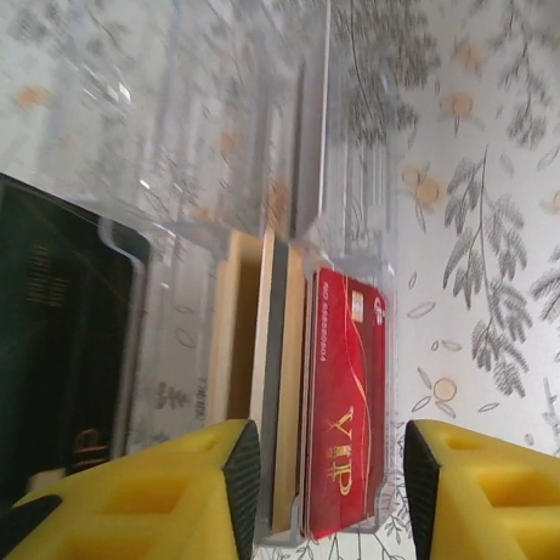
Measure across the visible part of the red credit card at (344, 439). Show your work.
True size ≈ 8.7 cm
Edges: (344, 529), (346, 275)
Apparent size = sqrt((346 - 344)^2 + (529 - 275)^2) = 254 px
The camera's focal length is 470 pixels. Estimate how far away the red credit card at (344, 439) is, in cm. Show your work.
Distance = focal length * true size / apparent size = 470 * 8.7 / 254 = 16.1 cm
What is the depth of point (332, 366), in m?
0.163
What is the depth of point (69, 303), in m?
0.127
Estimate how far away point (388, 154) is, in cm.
22.9
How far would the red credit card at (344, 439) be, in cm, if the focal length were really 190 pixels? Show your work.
Distance = focal length * true size / apparent size = 190 * 8.7 / 254 = 6.5 cm
